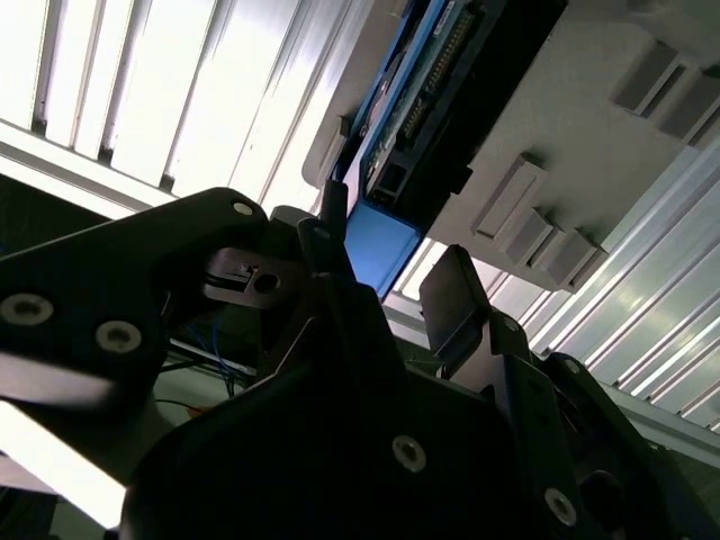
### Which one is closer up, the surface at (x=261, y=251) or the surface at (x=678, y=187)?
The surface at (x=261, y=251).

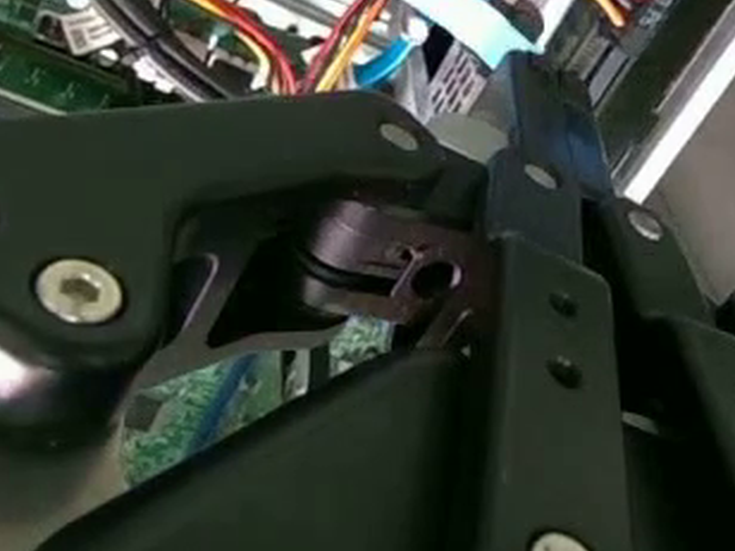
### Which one is closer up, the surface at (x=573, y=292) or the surface at (x=430, y=156)?
The surface at (x=573, y=292).

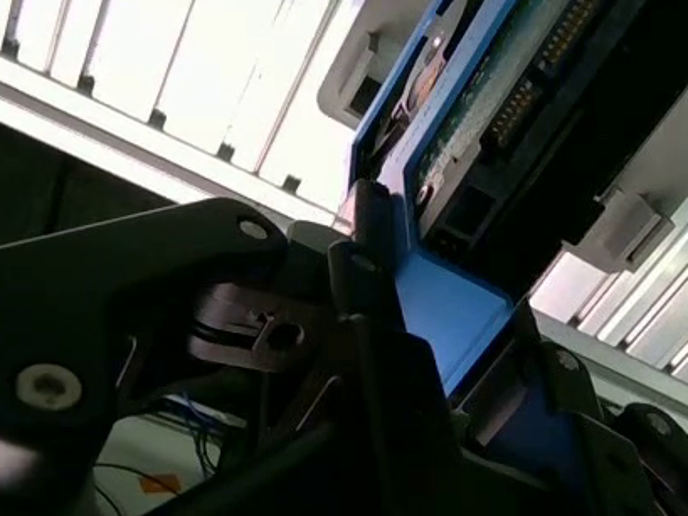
### Which one is closer up, the surface at (x=0, y=503) or the surface at (x=354, y=115)?
The surface at (x=0, y=503).

